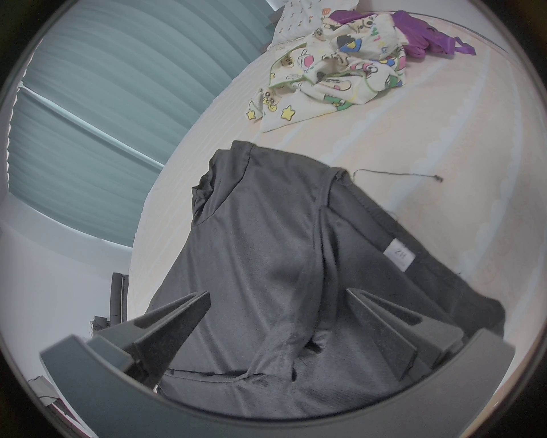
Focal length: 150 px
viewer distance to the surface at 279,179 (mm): 166
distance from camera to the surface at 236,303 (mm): 145
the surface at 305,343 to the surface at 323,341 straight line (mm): 13
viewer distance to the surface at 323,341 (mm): 87
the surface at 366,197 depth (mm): 107
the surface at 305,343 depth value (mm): 88
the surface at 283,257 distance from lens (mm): 133
